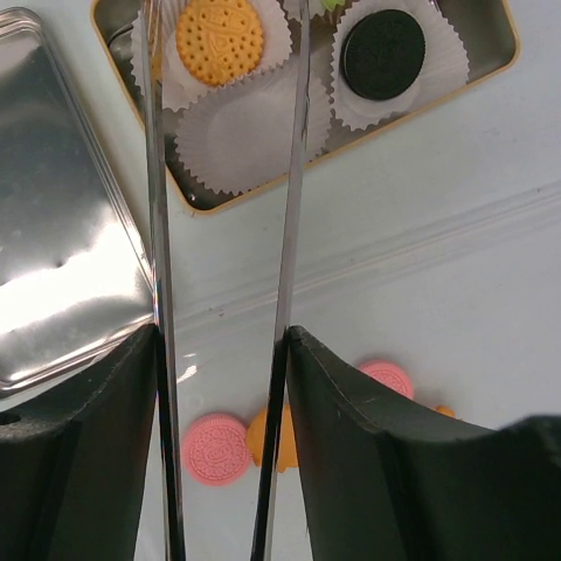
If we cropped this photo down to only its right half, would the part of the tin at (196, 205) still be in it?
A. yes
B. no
B
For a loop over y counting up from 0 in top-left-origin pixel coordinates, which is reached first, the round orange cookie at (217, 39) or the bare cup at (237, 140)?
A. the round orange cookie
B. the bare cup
A
